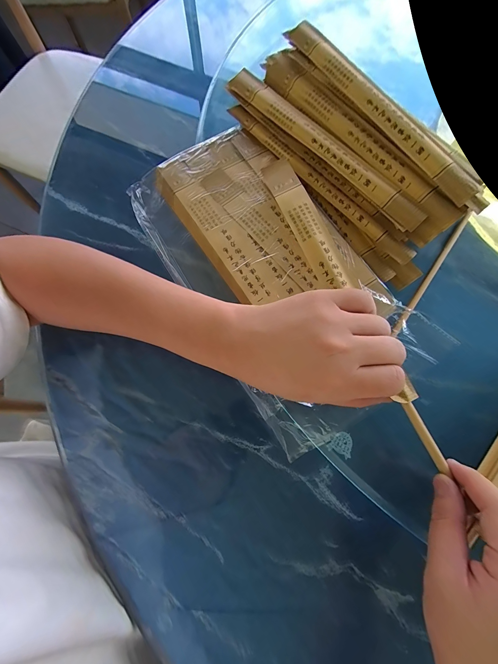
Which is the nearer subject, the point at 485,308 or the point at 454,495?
the point at 454,495

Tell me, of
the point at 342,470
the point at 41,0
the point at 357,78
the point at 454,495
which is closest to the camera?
the point at 454,495

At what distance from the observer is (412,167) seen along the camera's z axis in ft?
0.890

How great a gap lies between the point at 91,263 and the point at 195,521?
258 mm

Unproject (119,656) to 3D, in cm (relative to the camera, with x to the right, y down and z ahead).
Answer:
(-11.1, 27.7, 23.8)

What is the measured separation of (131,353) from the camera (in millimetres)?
311

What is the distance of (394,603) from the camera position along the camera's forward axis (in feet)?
0.827

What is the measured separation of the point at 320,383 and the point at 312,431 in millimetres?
86

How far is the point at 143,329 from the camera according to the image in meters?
0.232

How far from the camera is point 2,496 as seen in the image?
0.214 m

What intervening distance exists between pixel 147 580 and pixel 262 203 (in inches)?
15.06

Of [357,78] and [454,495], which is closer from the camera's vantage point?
[454,495]

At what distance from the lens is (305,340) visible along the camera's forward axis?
0.189 meters

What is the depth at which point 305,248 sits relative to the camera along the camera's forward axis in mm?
270

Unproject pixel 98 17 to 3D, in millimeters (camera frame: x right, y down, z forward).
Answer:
(-559, -1164, 1033)

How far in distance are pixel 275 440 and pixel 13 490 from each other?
228mm

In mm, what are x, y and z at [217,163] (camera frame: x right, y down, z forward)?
(-35, -188, 310)

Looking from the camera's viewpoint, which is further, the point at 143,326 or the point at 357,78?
the point at 357,78

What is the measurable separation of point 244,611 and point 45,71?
1316 millimetres

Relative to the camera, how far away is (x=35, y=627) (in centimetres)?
17.4

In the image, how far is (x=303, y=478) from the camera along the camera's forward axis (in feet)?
0.912

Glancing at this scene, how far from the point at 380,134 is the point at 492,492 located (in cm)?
31.9

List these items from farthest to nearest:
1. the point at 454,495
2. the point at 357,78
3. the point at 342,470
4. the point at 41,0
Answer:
1. the point at 41,0
2. the point at 357,78
3. the point at 342,470
4. the point at 454,495
